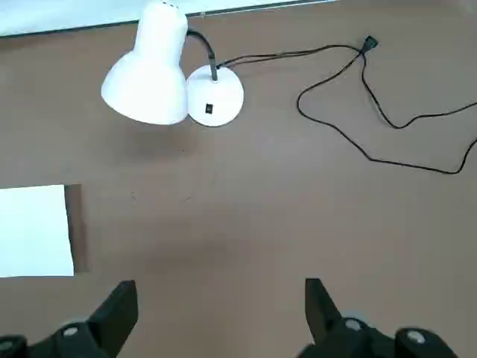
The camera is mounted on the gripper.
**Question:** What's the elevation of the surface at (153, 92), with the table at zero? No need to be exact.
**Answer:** About 33 centimeters

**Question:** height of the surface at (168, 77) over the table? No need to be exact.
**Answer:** About 32 centimeters

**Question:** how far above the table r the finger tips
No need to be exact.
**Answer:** About 53 centimeters

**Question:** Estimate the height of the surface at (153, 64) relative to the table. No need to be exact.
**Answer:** About 33 centimeters

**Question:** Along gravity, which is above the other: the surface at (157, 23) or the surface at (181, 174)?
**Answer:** The surface at (157, 23)

